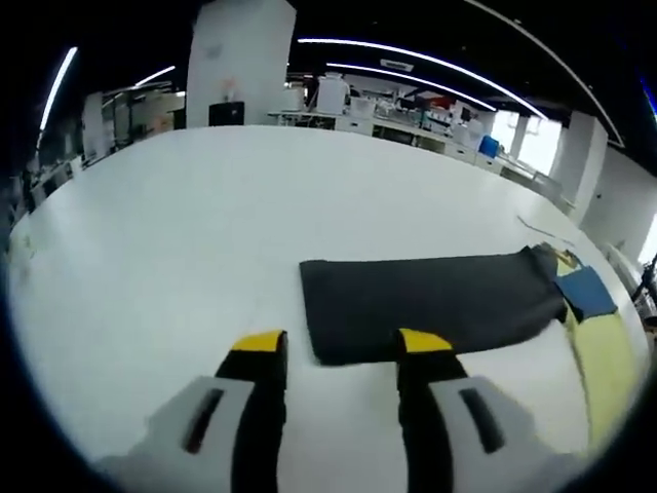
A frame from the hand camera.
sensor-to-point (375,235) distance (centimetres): 23.4
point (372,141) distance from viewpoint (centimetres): 78.0
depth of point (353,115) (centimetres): 203.0
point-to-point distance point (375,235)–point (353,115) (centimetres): 223.5
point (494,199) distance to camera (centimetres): 45.3
